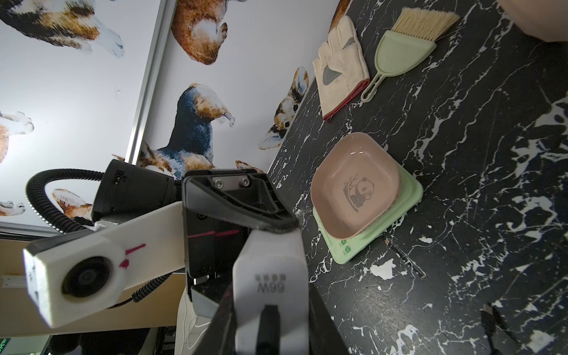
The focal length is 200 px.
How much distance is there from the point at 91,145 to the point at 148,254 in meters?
0.65

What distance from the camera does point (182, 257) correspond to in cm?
14.8

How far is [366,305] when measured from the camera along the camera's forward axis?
31.2 centimetres

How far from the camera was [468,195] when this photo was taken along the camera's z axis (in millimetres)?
242

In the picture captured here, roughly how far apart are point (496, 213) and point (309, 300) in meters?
0.27

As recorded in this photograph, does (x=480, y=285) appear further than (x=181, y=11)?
No

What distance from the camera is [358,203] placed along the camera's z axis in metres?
0.33

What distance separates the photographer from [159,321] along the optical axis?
1.21m

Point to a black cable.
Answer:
(269, 323)

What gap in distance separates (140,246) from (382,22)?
564 mm

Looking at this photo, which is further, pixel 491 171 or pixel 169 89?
pixel 169 89

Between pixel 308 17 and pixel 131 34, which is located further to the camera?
pixel 308 17

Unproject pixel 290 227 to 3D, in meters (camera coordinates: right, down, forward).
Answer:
(0.007, 0.021, 0.094)

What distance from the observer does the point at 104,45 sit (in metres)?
0.49

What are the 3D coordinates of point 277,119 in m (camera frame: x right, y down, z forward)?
(0.005, -0.199, 0.708)

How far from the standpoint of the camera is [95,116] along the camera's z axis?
54.5 centimetres

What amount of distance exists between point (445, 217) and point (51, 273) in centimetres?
36.0

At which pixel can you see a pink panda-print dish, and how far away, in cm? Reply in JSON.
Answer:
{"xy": [338, 172], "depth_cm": 36.6}

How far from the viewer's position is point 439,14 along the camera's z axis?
318 millimetres
